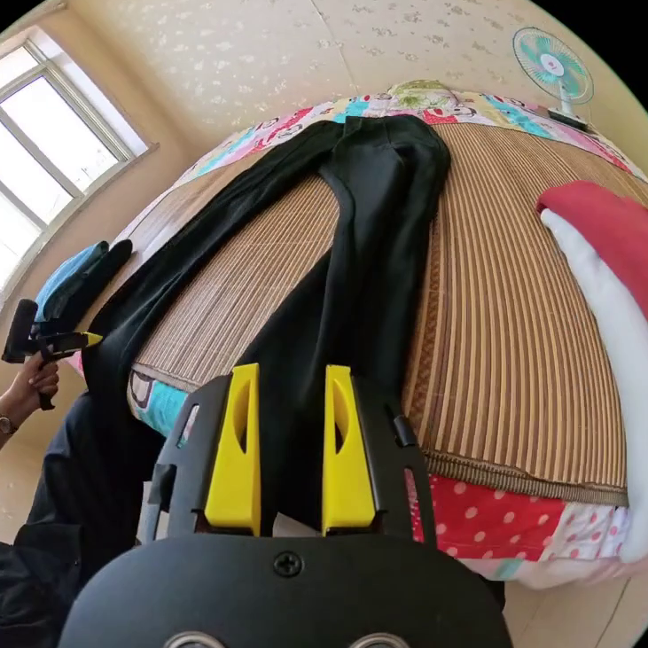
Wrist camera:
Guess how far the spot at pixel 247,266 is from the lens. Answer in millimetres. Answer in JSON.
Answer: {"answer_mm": 325}
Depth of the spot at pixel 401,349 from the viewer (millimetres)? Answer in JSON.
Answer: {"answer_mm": 183}
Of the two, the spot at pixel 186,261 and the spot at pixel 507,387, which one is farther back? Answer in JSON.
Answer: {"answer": "spot at pixel 186,261"}
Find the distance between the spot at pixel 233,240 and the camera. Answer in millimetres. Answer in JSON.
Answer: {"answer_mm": 383}
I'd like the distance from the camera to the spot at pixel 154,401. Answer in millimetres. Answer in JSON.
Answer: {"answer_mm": 239}
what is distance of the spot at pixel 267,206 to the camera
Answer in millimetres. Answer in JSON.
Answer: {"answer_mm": 426}
